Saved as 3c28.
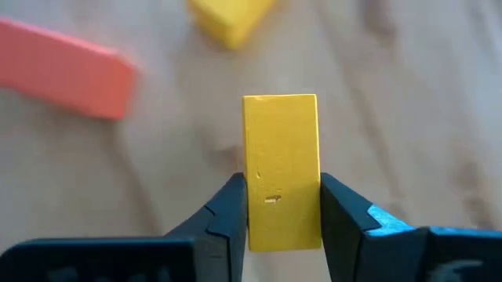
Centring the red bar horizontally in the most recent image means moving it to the right.
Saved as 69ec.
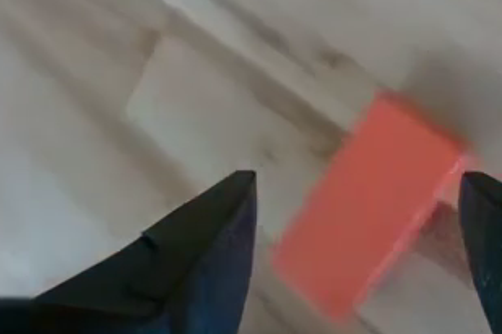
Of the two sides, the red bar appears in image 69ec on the right.
